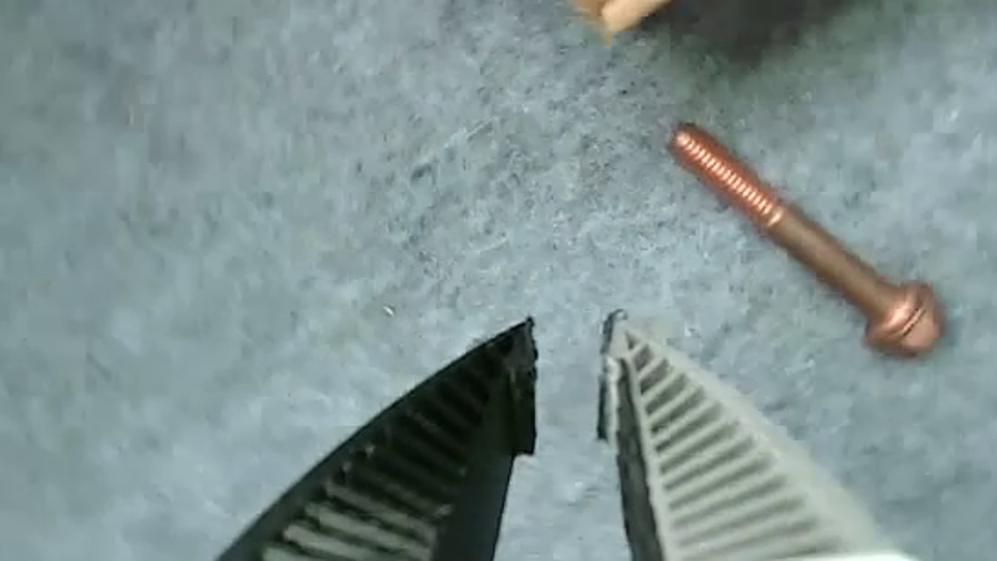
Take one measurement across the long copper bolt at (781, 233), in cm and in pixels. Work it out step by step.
Real size ≈ 7.2 cm
Edges: (685, 167), (937, 341)
Size in the image = √((937 - 685)² + (341 - 167)²) = 306 px
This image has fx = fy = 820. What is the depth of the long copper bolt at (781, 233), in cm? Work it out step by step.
Distance = focal length × real size / size in the image = 820 × 7.2 / 306 = 19.3 cm
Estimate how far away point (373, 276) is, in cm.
21.5
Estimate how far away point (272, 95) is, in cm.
20.4
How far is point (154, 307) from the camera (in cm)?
22.8
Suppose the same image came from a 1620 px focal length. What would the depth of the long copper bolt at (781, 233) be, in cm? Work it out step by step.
Distance = focal length × real size / size in the image = 1620 × 7.2 / 306 = 38.1 cm
